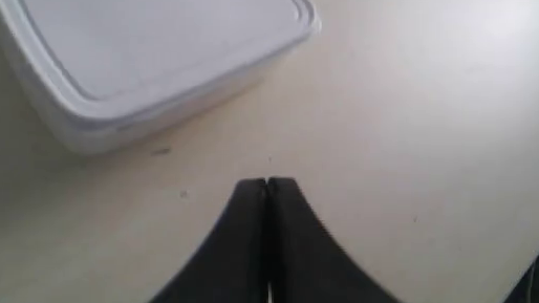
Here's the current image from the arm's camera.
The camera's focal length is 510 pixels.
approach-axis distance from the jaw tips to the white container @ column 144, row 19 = 7.8 in
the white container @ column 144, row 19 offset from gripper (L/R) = Left 2.8 in
